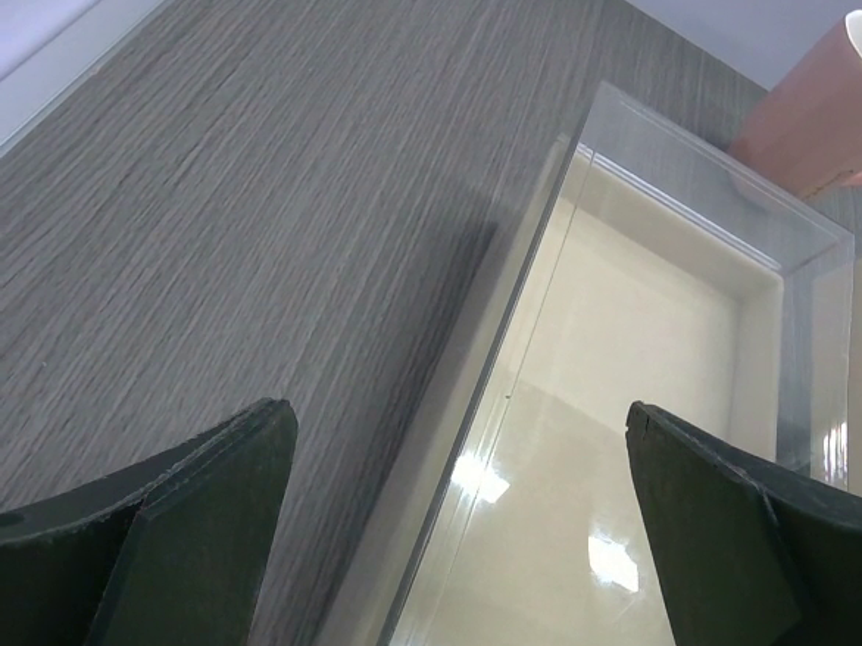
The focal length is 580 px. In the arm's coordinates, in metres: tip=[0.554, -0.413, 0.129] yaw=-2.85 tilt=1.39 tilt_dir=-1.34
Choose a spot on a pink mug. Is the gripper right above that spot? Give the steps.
Pink mug: pixel (861, 94)
Where the gripper would land: (385, 494)
Gap right in the picture ≈ 0.240 m
Gap up in the picture ≈ 0.222 m
Picture right, in the arm's axes = (cos(yaw), sin(yaw)) = (cos(-2.85), sin(-2.85)) = (-0.958, -0.287)
Picture up, in the arm's axes = (-sin(yaw), cos(yaw)) = (0.287, -0.958)
Move = gap right * picture right + gap up * picture up = 0.240 * (-0.958, -0.287) + 0.222 * (0.287, -0.958) = (-0.166, -0.282) m
Target = tip + move = (0.554, -0.413) + (-0.166, -0.282) = (0.388, -0.695) m
Length of the move = sqrt((-0.166)^2 + (-0.282)^2) = 0.327 m
Lined up (within 0.02 m)? 0.327 >= 0.02, so no
